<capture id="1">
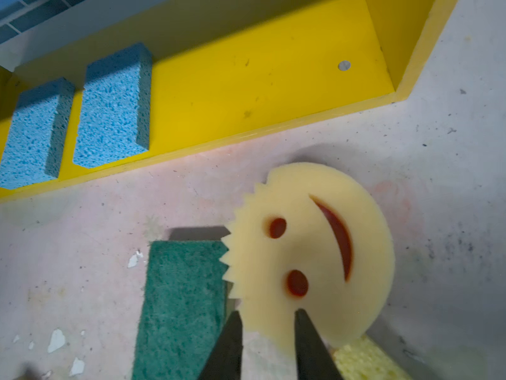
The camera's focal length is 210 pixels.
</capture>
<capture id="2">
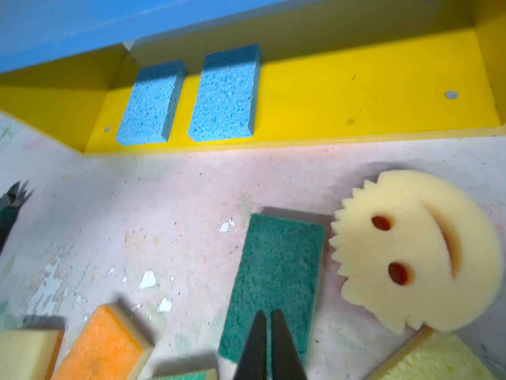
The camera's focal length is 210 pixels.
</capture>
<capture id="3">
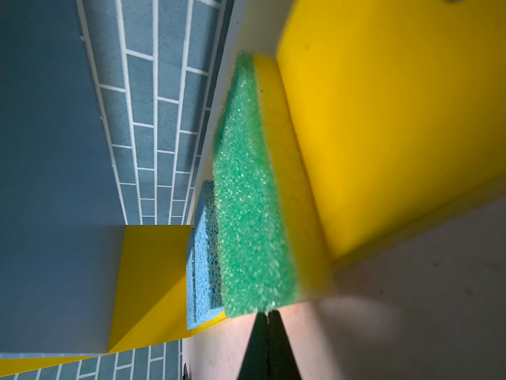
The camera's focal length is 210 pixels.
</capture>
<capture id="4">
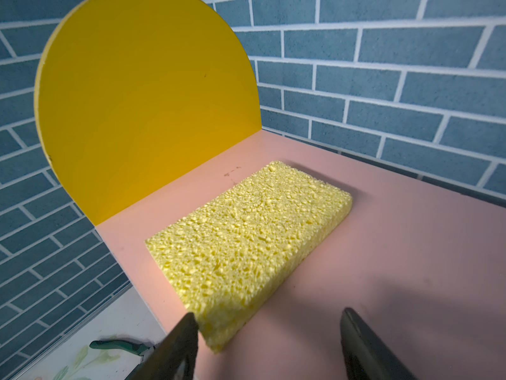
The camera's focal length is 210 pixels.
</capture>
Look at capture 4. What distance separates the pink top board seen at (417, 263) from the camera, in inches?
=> 4.7in
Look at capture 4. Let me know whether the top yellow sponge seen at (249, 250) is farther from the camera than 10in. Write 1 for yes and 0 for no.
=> 0
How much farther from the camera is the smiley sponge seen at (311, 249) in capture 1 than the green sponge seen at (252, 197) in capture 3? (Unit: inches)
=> 1.3in
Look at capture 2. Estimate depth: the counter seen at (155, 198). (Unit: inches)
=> 10.8in
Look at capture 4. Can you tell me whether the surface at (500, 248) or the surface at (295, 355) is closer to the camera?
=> The surface at (295, 355)
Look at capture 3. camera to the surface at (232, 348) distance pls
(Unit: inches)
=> 2.8in
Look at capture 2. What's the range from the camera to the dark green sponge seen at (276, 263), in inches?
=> 7.1in
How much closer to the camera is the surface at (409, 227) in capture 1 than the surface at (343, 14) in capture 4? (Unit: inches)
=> 5.3in
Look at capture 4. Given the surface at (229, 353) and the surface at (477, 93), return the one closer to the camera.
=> The surface at (229, 353)
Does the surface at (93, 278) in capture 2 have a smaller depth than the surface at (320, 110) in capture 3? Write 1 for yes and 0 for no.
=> 0
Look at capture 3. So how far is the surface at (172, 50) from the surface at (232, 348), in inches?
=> 15.1in
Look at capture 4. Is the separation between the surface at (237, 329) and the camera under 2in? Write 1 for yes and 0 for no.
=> 0
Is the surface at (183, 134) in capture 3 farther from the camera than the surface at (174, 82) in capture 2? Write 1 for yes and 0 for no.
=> 1
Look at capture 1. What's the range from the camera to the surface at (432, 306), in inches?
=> 5.0in
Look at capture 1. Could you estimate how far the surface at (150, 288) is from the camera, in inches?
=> 6.8in
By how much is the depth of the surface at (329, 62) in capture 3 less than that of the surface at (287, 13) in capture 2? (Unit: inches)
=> 8.8in
